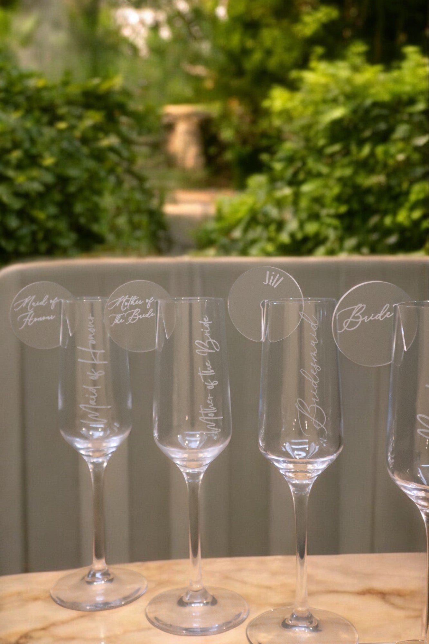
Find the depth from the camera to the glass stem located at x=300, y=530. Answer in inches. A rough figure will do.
22 in

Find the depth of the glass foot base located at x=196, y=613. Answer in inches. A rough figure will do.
23 in

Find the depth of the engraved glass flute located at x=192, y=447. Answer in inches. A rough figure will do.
23 in

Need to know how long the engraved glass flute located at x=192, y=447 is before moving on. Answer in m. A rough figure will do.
0.20 m

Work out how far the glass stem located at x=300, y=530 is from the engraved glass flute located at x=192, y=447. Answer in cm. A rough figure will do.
8 cm

